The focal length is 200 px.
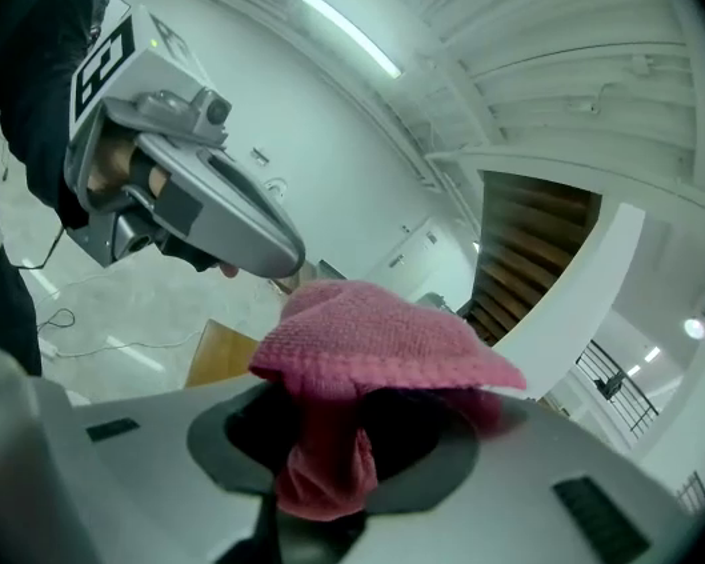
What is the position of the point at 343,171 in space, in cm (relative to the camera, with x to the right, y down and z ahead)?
(-12.1, -170.3, 284.1)

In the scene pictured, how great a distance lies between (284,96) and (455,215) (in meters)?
3.62

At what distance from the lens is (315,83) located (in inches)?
80.87

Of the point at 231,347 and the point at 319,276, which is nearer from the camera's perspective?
the point at 231,347

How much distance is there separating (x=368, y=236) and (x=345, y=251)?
48.5 centimetres

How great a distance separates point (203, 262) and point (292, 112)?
3.22 metres

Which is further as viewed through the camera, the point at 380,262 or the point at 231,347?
the point at 380,262

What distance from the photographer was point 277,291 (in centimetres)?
246.1

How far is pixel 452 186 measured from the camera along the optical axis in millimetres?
2576

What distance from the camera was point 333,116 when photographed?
7.796ft

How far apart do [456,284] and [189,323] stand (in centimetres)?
503.4

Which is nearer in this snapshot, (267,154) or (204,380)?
(204,380)

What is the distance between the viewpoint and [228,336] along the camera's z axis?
61.1 cm

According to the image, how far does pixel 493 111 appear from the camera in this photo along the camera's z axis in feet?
4.17

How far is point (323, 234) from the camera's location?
330.4cm

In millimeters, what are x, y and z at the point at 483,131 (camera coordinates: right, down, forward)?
(1231, -1342, 1409)

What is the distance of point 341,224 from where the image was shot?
3.30 m

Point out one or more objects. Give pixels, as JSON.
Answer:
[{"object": "pink cloth", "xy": [367, 339]}]
